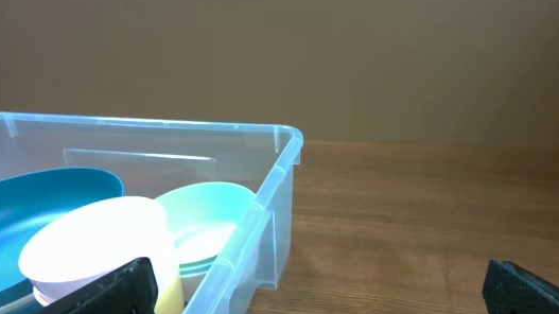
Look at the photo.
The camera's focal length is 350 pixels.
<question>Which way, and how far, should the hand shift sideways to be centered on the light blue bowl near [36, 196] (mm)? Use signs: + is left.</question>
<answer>323</answer>
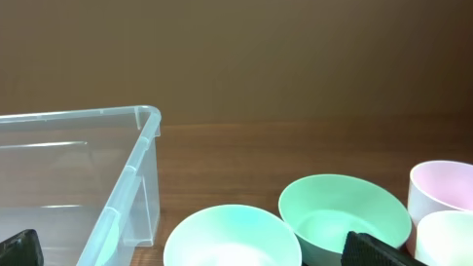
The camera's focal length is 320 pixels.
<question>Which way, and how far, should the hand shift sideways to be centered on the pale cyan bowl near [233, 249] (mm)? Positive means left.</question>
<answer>-33</answer>
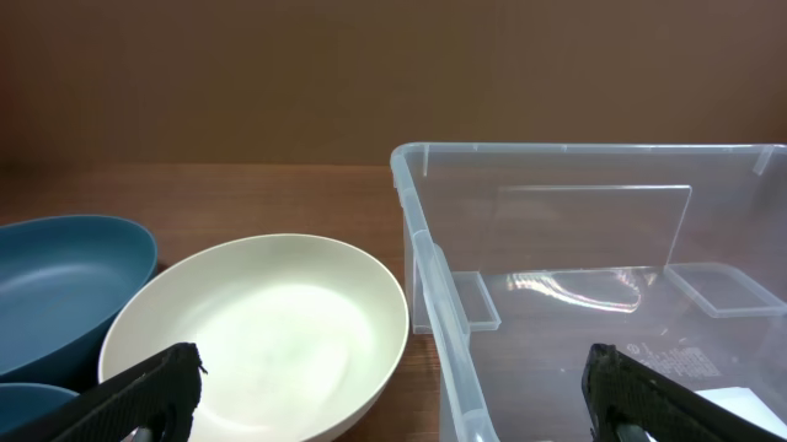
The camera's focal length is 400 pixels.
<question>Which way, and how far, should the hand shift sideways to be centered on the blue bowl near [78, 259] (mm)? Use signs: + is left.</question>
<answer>302</answer>
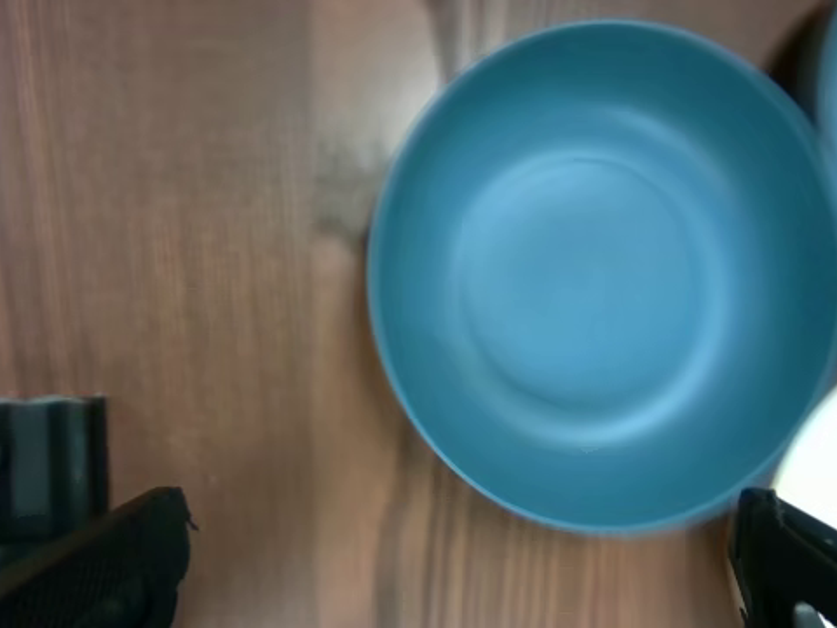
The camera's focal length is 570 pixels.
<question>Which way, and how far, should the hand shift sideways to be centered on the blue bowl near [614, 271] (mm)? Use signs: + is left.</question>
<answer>-72</answer>
